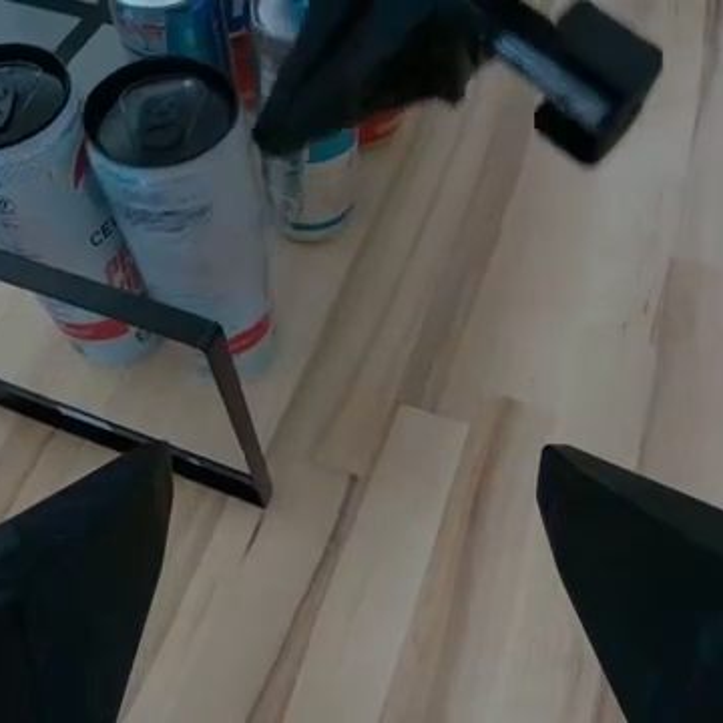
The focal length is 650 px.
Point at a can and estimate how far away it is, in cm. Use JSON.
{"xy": [163, 113], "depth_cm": 22.3}
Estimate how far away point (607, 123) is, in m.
0.205
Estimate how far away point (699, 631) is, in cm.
7.2
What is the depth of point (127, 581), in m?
0.083
